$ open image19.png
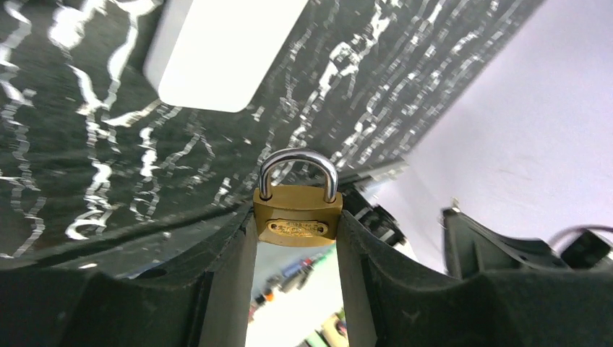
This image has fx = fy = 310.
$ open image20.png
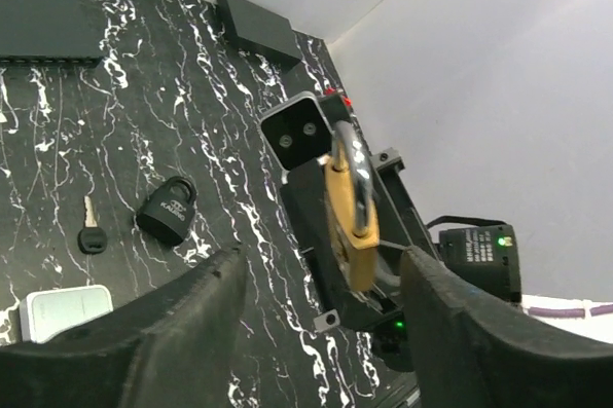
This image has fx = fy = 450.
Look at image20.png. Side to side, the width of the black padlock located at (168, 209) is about two inches.
